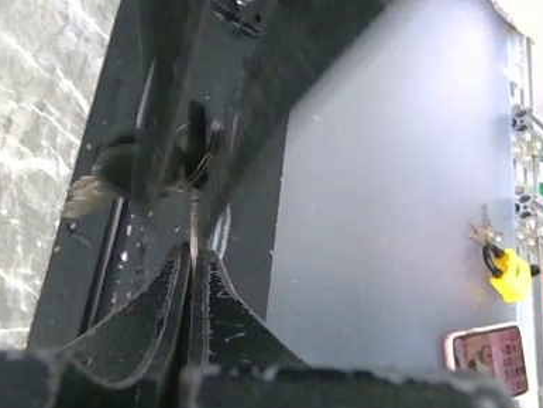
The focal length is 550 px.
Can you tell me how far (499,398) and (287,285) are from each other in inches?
14.82

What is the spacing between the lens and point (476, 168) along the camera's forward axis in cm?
64.9

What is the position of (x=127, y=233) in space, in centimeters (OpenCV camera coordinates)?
(-8.7, 1.8, 32.8)

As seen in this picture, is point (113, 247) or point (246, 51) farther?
point (246, 51)

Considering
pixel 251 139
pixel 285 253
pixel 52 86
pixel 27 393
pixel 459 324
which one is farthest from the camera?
pixel 459 324

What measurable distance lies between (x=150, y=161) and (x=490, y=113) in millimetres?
660

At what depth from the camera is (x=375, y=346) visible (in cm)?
46.6

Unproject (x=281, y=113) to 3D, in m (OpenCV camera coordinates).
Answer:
(0.002, -0.018, 0.110)

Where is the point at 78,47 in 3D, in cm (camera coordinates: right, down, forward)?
(-11.8, -9.6, 32.6)

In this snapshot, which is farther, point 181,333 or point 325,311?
point 325,311

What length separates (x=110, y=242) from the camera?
0.322 meters

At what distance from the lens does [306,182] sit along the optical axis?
443 mm

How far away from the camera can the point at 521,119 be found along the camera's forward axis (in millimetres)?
746

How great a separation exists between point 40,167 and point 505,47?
68.3cm

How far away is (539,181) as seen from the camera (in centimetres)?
75.9

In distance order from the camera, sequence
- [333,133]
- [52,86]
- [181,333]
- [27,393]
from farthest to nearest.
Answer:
[333,133] → [52,86] → [181,333] → [27,393]

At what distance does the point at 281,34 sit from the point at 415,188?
473 millimetres

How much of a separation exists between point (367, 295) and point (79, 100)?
281 millimetres

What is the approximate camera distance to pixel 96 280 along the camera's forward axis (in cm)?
31.3

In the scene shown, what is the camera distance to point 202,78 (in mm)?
387

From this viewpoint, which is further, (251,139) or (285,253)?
(285,253)

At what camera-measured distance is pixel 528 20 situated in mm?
775
